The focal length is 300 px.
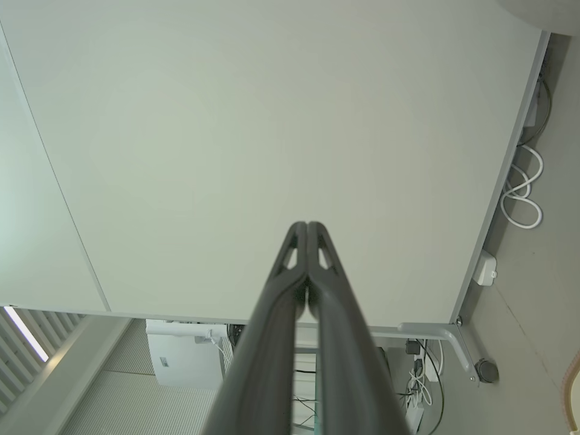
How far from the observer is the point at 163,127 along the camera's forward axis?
2.337 feet

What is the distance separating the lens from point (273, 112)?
2.204 feet

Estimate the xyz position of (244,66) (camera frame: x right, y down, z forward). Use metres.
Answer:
(-0.096, -0.320, 0.630)

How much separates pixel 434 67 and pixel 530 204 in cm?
41.3

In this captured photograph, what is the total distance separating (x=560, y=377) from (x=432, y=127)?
0.605 meters

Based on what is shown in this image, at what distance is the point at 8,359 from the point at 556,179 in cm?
351.8

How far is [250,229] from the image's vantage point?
2.741 ft

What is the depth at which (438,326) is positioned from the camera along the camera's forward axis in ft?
3.131

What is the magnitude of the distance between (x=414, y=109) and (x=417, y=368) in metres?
1.239

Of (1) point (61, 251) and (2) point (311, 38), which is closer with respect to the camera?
(2) point (311, 38)

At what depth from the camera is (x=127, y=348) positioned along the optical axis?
267.0 cm

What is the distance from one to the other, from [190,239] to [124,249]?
8.32 inches

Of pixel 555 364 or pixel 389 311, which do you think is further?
pixel 389 311

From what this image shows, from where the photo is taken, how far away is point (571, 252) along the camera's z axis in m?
0.553

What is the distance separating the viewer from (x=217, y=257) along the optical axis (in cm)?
89.7

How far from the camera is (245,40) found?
0.605m

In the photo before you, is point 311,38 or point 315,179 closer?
point 311,38

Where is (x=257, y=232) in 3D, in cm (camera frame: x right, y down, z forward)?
(-9.1, 4.2, 84.0)

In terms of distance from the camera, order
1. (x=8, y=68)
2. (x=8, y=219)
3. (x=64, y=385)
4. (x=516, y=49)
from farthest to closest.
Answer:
(x=64, y=385)
(x=8, y=219)
(x=8, y=68)
(x=516, y=49)

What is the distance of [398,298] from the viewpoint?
0.918 m

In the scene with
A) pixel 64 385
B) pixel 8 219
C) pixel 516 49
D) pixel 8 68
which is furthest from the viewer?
pixel 64 385

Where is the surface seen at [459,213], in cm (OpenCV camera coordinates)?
(44.8, -1.0, 75.2)

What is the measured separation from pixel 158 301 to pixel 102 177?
444mm
